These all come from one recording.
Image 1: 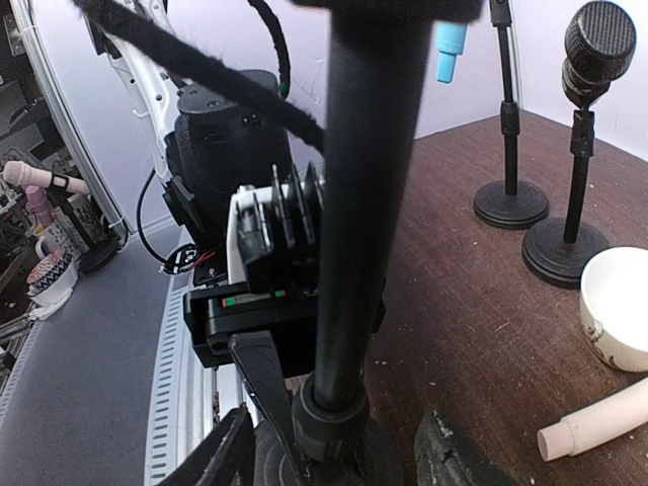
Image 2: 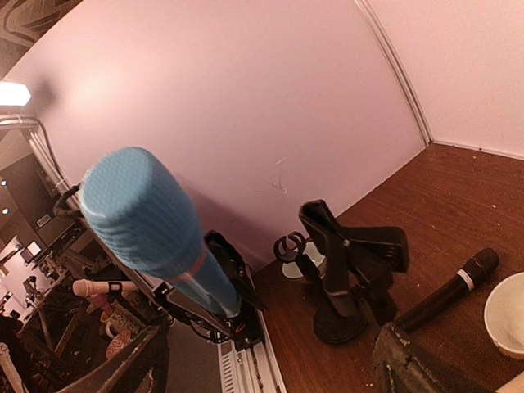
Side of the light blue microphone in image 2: left.
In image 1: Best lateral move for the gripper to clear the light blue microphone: left.
